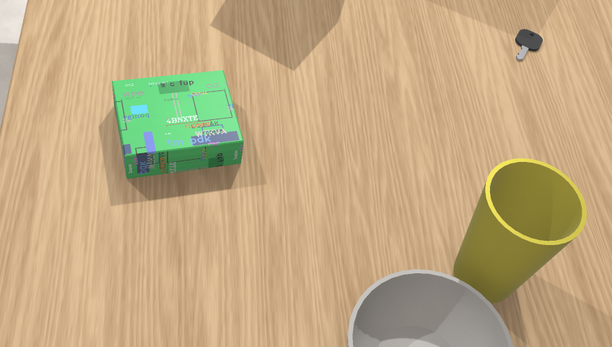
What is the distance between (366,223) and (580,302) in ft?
0.552

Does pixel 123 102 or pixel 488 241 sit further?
pixel 123 102

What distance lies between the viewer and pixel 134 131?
0.549 metres

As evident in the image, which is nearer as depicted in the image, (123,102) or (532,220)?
(532,220)

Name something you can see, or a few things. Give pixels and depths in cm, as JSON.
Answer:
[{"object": "key", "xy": [527, 42], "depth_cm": 71.3}, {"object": "box", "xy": [176, 123], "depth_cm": 55.9}]

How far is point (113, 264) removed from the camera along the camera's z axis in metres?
0.516

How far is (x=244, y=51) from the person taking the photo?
2.148ft

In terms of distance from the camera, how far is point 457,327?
20.17 inches

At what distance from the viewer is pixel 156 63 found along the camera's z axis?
2.070 feet

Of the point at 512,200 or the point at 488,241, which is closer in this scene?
the point at 488,241

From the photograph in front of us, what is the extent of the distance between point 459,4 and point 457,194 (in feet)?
0.762

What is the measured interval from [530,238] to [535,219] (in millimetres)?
69

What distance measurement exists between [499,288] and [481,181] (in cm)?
11.6

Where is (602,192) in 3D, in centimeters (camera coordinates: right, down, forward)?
(24.5, 1.6, 61.8)

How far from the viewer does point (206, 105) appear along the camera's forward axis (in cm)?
57.4

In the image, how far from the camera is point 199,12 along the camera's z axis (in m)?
0.675

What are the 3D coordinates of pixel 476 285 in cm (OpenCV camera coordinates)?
(12.0, 7.9, 52.6)

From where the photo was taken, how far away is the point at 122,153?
57.0 centimetres
